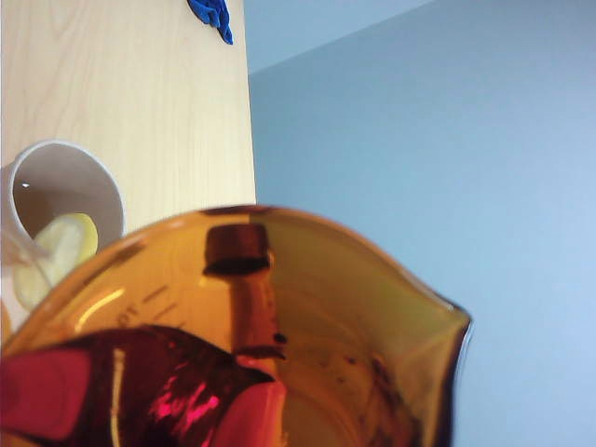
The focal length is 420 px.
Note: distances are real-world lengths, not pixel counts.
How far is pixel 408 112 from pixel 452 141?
253mm

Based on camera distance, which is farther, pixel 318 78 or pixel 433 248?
pixel 318 78

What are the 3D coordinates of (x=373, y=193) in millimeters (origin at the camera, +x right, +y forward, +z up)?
(302, 1810, 124)

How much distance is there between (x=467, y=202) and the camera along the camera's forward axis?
1.62m

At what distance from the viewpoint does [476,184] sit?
1.63 m

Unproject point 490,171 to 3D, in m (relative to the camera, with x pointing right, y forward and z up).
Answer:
(0.714, 1.623, 0.192)

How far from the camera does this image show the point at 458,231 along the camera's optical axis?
5.238 ft

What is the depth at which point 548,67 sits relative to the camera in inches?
65.67

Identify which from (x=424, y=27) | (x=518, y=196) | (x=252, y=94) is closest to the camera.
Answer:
(x=518, y=196)

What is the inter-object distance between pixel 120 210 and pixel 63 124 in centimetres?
15.5

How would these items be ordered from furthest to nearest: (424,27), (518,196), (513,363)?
(424,27), (518,196), (513,363)

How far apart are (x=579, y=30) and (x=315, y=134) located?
115.5 cm

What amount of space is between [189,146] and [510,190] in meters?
1.36

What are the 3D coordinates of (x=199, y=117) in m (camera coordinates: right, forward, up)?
(-0.149, 0.609, 0.150)

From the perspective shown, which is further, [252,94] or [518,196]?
[252,94]

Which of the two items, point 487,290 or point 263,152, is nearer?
point 487,290

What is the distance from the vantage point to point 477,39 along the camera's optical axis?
1853 mm

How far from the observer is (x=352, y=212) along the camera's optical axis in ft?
5.99

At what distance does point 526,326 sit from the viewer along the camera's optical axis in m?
1.39

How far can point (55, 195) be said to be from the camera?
0.28 meters

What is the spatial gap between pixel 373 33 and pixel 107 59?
1931 millimetres

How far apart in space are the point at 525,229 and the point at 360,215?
62.0 cm

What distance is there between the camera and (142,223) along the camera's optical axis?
43.3 cm
